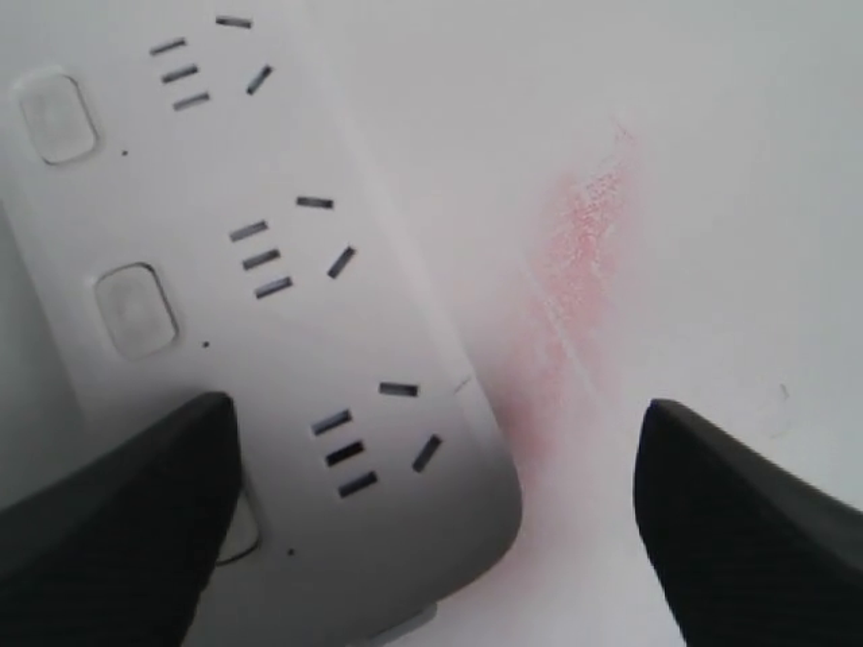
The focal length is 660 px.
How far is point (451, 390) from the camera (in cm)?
12.9
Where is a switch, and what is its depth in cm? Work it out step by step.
Pixel: (130, 297)
Edge pixels: (118, 269), (152, 352)
Span in the image = √((152 − 118)² + (352 − 269)²) = 90 px
Actual span ≈ 1.7 cm
Distance from the camera = focal length × actual span / span in the image = 660 × 1.7 / 90 = 12.5 cm
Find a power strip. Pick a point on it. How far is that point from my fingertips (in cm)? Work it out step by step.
Where the fingertips would meet: at (438, 481), depth ≈ 12.0 cm
Power strip: at (211, 243), depth ≈ 13.1 cm
Ahead = object depth − fingertip depth = 13.1 − 12.0 = 1.1 cm
Right of the fingertips ≈ -4.4 cm
Down from the fingertips ≈ -4.4 cm
Total distance = √(ahead² + right² + down²) = √(1.1² + (-4.4)² + (-4.4)²) = 6.3 cm
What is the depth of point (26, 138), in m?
0.13
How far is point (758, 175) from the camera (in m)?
0.17
